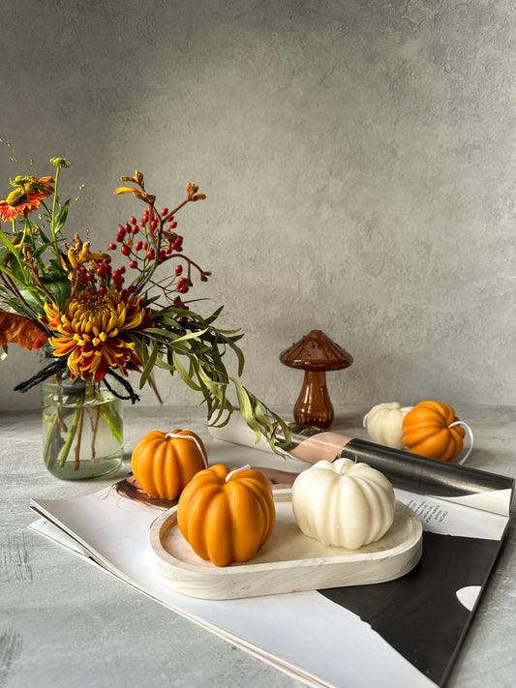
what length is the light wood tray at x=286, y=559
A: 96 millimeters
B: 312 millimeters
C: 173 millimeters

C

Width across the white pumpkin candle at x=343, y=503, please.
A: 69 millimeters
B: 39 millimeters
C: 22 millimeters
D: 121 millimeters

A

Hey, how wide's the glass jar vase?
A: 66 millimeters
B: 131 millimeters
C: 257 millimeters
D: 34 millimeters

A

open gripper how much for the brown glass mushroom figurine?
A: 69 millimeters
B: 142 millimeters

A

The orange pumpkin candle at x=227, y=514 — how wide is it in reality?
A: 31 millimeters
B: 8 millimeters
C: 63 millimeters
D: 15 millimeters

C

